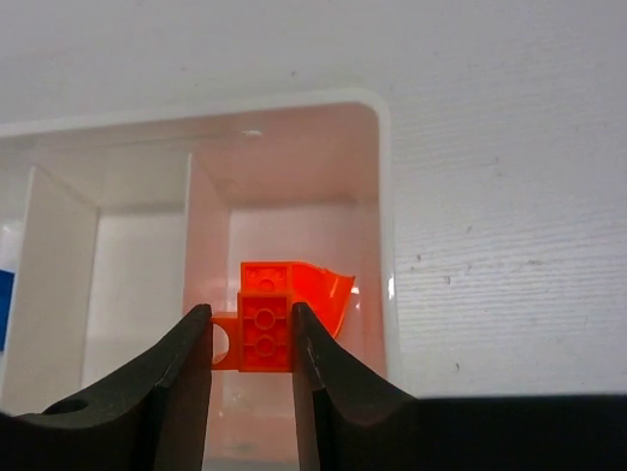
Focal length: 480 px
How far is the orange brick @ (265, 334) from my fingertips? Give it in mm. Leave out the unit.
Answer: 11
